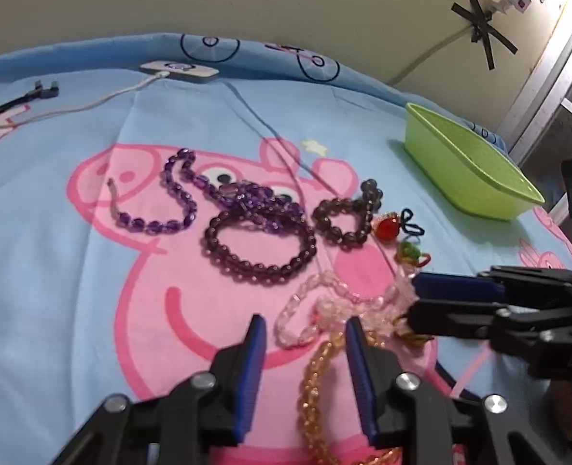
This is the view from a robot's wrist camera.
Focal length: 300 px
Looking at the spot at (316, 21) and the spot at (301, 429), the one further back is the spot at (316, 21).
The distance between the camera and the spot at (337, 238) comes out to 0.18 meters.
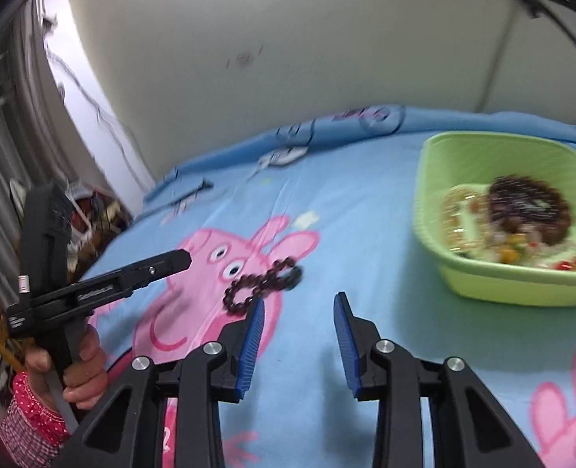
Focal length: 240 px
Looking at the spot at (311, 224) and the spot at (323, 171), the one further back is the spot at (323, 171).
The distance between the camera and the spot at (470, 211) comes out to 0.16 meters.
